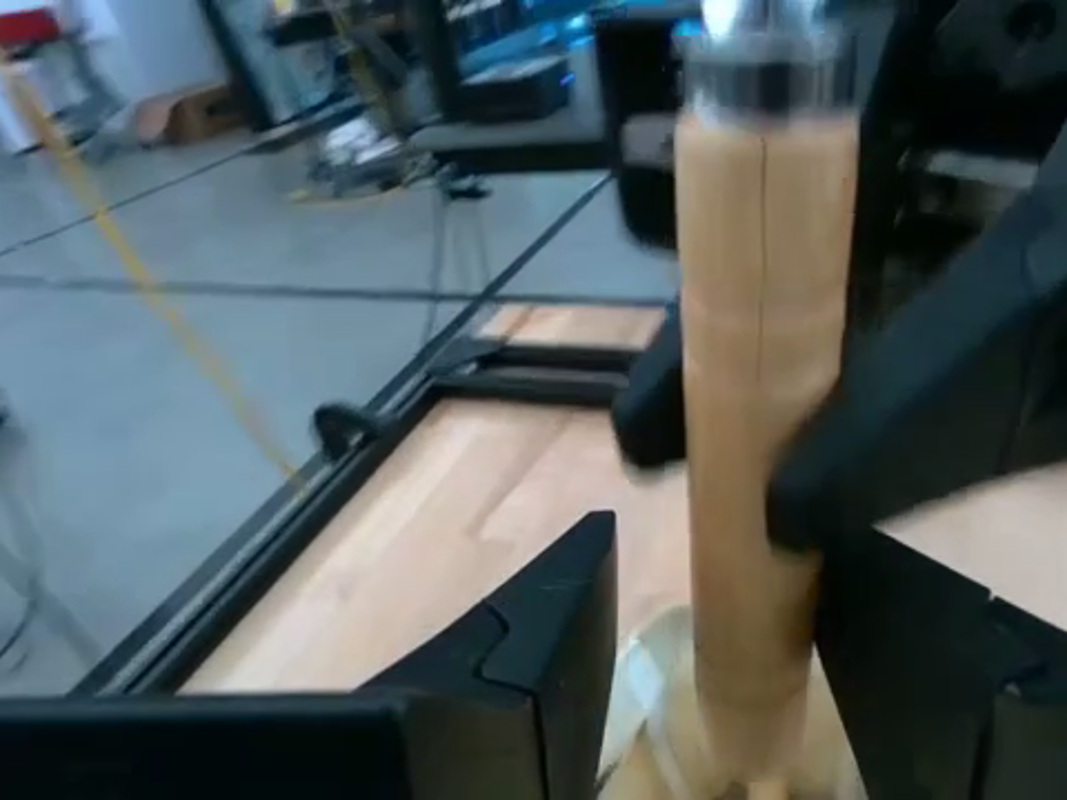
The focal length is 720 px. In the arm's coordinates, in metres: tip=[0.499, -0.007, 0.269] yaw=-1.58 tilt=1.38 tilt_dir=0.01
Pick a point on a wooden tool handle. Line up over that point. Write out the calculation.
Wooden tool handle: at (765, 178)
Where the gripper would land: below the picture
Gap right in the picture ≈ 0.007 m
Gap up in the picture ≈ -0.020 m, ignoring height (the point only appears above the landing spot because of the viewpoint)
Picture right, in the arm's axes = (cos(yaw), sin(yaw)) = (cos(-1.58), sin(-1.58)) = (-0.009, -1.000)
Picture up, in the arm's axes = (-sin(yaw), cos(yaw)) = (1.000, -0.009)
Move = gap right · picture right + gap up · picture up = 0.007 · (-0.009, -1.000) + (-0.020) · (1.000, -0.009) = (-0.020, -0.007) m
Goal = tip + move = (0.499, -0.007) + (-0.020, -0.007) = (0.479, -0.014) m
Distance to move = √((-0.020)² + (-0.007)²) = 0.021 m
Lined up to begin with (within 0.02 m)? 0.021 ≥ 0.02, so no
